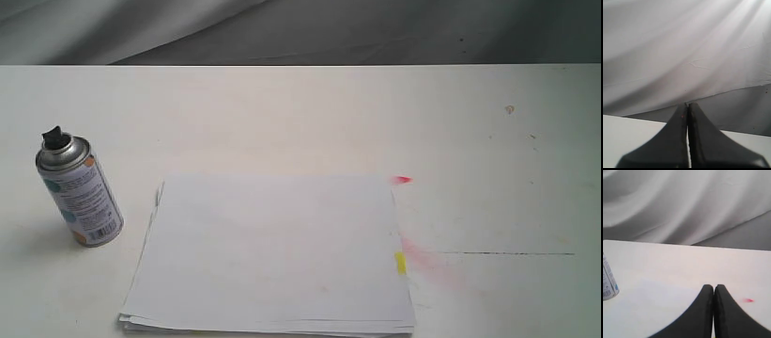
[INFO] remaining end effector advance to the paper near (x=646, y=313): 30.4 centimetres
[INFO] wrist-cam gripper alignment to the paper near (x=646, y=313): 16.2 centimetres to the left, then 23.4 centimetres down
